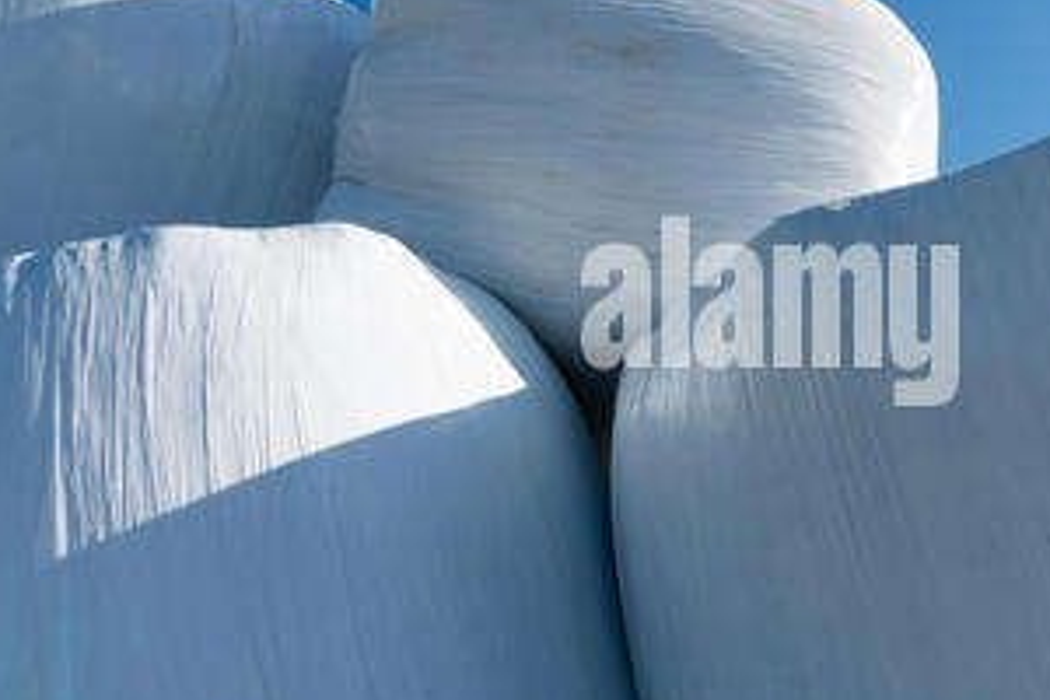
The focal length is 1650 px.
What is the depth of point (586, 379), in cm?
352.9
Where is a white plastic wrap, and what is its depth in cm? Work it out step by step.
Position in the image: (610, 92)
Edge pixels: (344, 106), (932, 78)
Apparent size = √((932 - 344)² + (106 - 78)²) = 589 px
True size ≈ 122.0 cm
Depth = focal length · true size / apparent size = 1650 · 122.0 / 589 = 341.8 cm
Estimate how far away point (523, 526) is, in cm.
294.1
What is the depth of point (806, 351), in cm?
264.4
